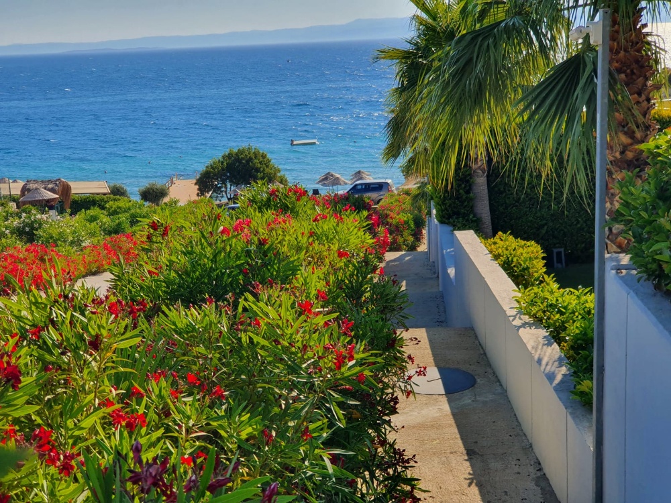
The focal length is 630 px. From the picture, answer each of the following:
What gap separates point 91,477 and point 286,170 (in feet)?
231

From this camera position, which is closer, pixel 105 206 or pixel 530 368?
pixel 530 368

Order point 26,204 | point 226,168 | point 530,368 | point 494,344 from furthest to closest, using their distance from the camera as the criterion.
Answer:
point 226,168
point 26,204
point 494,344
point 530,368

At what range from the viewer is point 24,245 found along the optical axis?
18438mm

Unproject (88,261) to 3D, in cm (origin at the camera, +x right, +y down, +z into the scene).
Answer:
(-587, 25, 1490)

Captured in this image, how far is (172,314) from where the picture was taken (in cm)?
317

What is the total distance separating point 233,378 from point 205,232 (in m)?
3.04

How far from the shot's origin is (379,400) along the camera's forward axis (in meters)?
3.54

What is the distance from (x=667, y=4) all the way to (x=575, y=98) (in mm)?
1090

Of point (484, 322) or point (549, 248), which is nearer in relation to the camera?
point (484, 322)

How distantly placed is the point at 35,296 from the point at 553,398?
3251 mm

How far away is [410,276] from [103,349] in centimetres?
1203

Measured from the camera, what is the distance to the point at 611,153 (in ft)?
19.7

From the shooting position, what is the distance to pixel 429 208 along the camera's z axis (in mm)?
16219

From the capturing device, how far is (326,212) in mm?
7344

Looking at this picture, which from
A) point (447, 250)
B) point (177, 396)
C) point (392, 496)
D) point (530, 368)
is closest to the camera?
point (177, 396)

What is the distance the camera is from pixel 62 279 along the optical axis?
341 cm

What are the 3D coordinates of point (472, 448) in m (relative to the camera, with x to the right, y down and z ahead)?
(1.11, 1.59, 5.08)

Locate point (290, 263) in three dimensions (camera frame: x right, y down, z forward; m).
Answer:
(-0.33, 0.09, 4.70)

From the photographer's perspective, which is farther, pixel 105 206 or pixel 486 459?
pixel 105 206

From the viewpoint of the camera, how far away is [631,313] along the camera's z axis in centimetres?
293

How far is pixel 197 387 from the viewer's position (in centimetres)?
287

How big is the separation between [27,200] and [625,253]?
3371 cm
